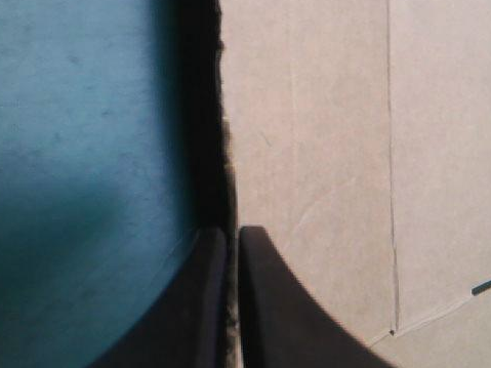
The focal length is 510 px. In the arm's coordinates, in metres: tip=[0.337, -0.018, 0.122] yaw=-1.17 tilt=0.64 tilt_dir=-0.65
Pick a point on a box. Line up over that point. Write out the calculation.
Box: pixel (367, 117)
Where the gripper would land: (143, 221)
Error right in the image ≈ 0.106 m
Error up in the image ≈ 0.029 m
Image right, in the arm's axes = (cos(yaw), sin(yaw)) = (cos(-1.17), sin(-1.17)) = (0.390, -0.921)
Image up, in the arm's axes = (-sin(yaw), cos(yaw)) = (0.921, 0.390)
Move = error right · image right + error up · image up = 0.106 · (0.390, -0.921) + 0.029 · (0.921, 0.390) = (0.068, -0.086) m
New position = tip + move = (0.337, -0.018) + (0.068, -0.086) = (0.405, -0.104) m
Distance to move = √(0.068² + (-0.086)²) = 0.110 m
Lined up before moving (within 0.02 m)? 0.110 ≥ 0.02, so no
